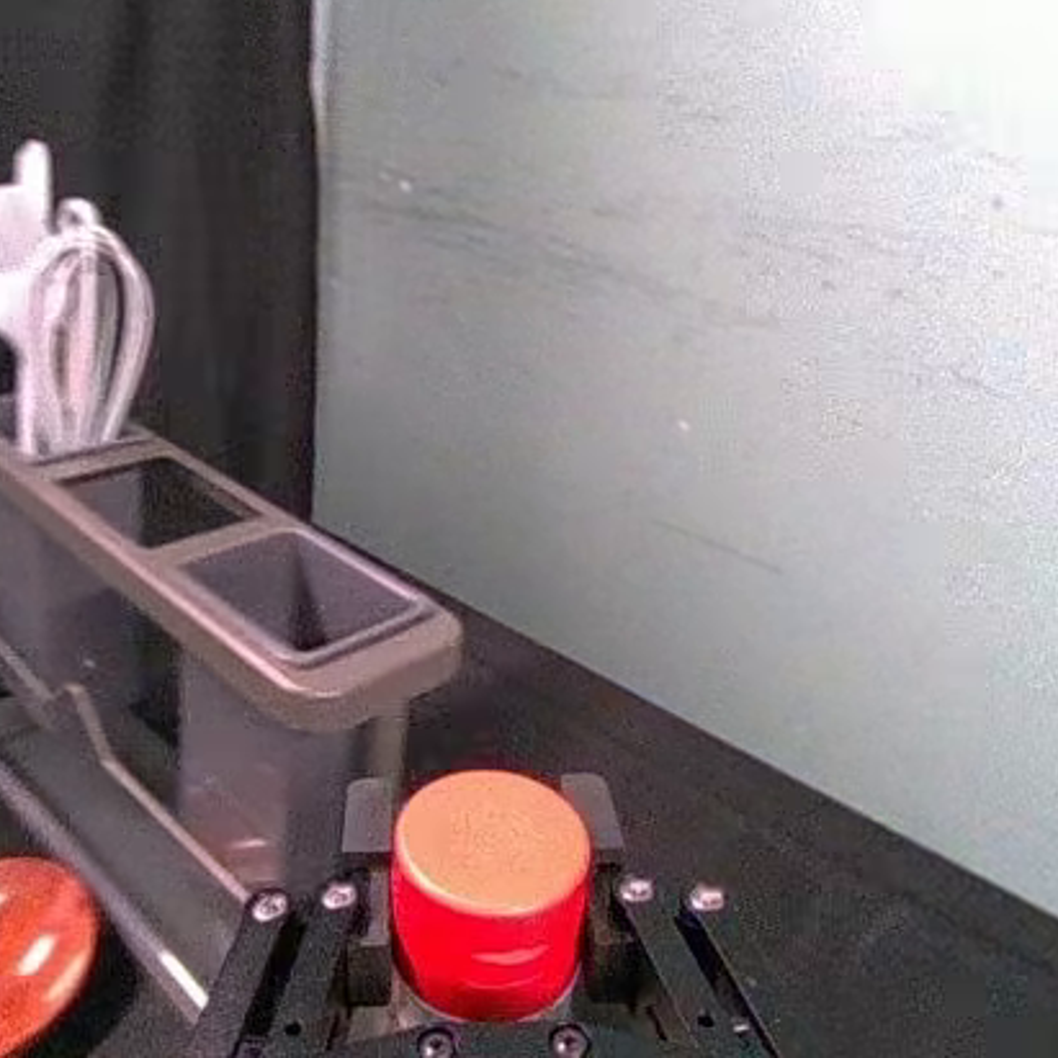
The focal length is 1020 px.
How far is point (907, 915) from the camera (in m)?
0.413
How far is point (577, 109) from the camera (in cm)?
81.0
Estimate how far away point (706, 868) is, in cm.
43.1
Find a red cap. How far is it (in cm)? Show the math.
Position in the image: (487, 891)
Endpoints: (392, 895), (590, 895)
Apparent size = 590 - 392 = 198 px
Physical size: about 2.5 cm
Depth = focal length * physical size / apparent size = 1020 * 2.5 / 198 = 12.9 cm
